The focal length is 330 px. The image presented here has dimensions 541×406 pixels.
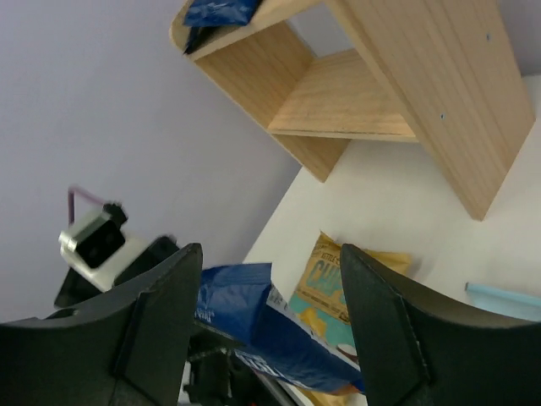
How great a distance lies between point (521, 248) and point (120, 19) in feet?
2.695

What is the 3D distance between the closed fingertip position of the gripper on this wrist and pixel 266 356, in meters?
0.114

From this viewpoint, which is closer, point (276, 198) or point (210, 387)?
point (210, 387)

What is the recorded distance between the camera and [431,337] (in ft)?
0.208

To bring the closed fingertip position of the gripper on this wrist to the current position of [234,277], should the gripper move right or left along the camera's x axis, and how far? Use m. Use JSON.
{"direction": "left", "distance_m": 0.024}

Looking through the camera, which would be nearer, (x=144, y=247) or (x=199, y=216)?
(x=144, y=247)

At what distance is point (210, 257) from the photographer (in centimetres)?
89.3

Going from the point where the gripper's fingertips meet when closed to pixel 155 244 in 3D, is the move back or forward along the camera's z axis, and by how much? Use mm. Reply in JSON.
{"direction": "forward", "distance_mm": 159}

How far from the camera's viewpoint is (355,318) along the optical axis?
0.400ft

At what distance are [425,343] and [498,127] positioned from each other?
529mm

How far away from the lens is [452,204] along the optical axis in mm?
562

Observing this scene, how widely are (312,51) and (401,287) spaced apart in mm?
780

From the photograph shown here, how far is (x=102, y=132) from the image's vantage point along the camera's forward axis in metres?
0.696

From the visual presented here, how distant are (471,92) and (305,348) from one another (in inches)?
15.37

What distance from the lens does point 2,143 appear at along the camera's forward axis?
61.8 centimetres

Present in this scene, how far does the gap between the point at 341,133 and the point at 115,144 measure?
48.9 cm

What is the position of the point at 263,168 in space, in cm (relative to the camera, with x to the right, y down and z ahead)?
(-2.9, -10.5, 92.0)

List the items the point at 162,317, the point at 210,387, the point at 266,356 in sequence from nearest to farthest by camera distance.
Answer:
the point at 162,317, the point at 266,356, the point at 210,387

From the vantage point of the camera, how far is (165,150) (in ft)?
2.522

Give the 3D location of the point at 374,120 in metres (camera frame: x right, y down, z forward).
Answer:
(0.146, -0.125, 0.481)

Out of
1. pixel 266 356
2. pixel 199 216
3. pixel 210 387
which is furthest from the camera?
pixel 199 216

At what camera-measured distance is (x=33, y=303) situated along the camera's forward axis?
2.280 feet

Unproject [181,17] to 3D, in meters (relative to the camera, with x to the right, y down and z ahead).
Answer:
(-0.162, -0.331, 0.574)

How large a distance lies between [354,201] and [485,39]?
15.01 inches

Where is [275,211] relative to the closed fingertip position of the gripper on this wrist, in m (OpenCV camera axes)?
(0.008, -0.005, 0.760)

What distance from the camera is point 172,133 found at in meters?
0.769

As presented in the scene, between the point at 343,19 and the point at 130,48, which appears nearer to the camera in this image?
the point at 343,19
